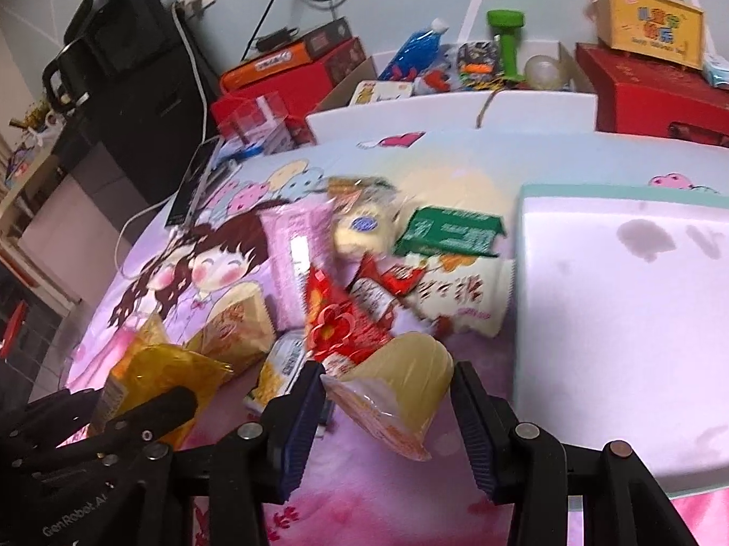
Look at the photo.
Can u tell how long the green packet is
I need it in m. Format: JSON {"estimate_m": 0.078}
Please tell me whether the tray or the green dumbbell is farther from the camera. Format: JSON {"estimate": "green dumbbell"}
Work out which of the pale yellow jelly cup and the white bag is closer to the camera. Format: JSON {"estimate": "pale yellow jelly cup"}
